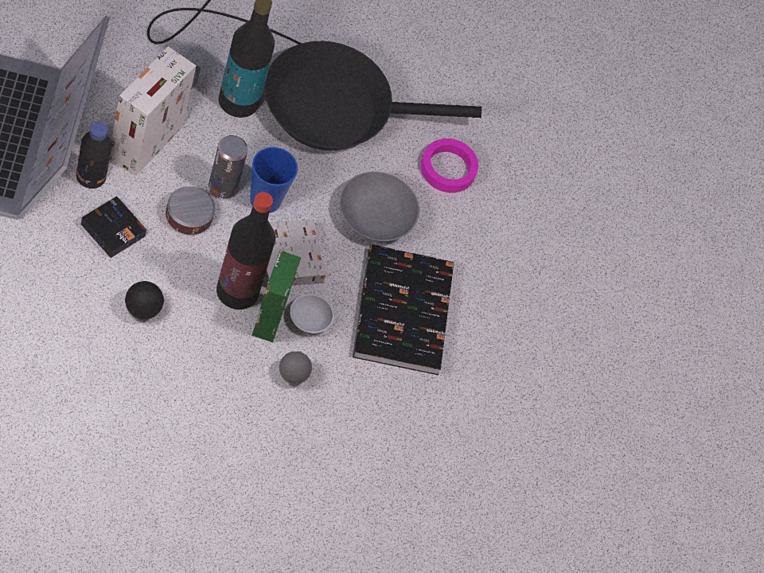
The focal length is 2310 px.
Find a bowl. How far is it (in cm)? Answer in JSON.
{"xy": [312, 313], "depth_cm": 406.5}
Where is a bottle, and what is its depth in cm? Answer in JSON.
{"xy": [247, 64], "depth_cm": 410.8}
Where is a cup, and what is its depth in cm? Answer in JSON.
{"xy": [272, 174], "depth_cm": 415.2}
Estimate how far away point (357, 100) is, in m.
4.318
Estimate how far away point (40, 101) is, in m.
4.166
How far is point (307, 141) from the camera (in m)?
4.199
